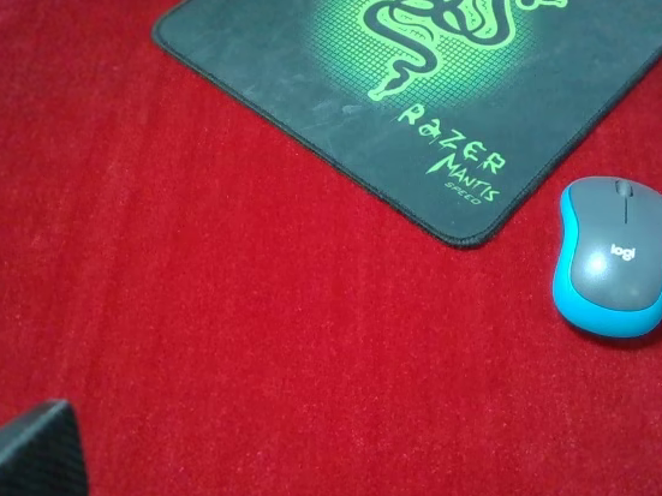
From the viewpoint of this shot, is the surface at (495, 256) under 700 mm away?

yes

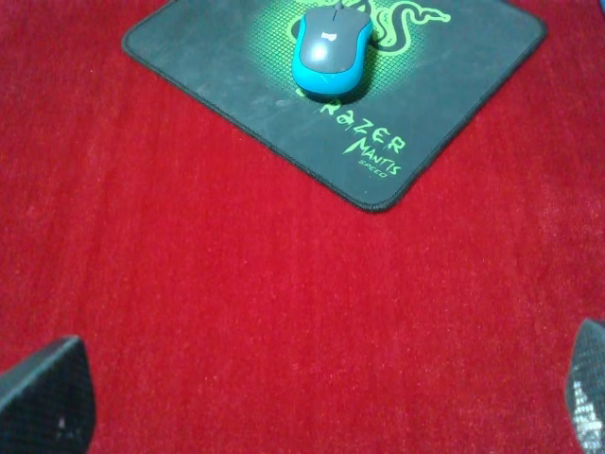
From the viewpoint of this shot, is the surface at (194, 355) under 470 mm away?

yes

